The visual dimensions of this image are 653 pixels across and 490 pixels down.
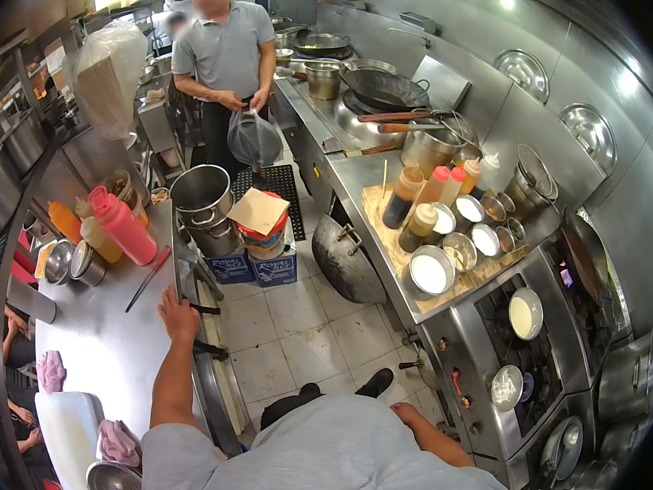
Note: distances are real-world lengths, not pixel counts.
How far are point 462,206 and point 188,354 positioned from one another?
88.5 centimetres

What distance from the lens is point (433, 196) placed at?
2.550 feet

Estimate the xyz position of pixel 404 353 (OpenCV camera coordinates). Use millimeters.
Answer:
(451, 616, 1292)

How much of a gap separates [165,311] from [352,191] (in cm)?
68.1

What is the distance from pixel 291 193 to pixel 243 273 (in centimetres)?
76.7

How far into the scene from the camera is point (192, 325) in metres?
0.506

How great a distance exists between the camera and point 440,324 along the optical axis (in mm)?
832

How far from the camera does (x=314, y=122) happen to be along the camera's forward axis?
1025 mm

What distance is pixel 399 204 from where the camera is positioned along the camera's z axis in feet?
2.312

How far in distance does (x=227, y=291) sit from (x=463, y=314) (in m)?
1.272

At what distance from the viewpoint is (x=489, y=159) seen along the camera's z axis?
2.273 ft

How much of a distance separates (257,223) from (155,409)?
2.590 ft

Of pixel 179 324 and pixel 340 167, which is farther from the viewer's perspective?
pixel 340 167

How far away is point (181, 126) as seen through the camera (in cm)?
185.8

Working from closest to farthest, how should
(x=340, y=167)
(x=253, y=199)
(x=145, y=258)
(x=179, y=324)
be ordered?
(x=179, y=324)
(x=145, y=258)
(x=340, y=167)
(x=253, y=199)

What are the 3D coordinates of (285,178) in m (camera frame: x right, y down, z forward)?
(-0.328, -0.532, 1.953)

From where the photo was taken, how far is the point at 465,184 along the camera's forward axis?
774 millimetres

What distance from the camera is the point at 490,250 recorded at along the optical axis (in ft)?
2.244

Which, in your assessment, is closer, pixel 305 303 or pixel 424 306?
pixel 424 306

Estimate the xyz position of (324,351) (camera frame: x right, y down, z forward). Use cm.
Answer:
(-0.6, 58.1, 129.3)

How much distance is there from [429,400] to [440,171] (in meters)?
1.211

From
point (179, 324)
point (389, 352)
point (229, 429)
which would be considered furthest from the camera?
point (389, 352)
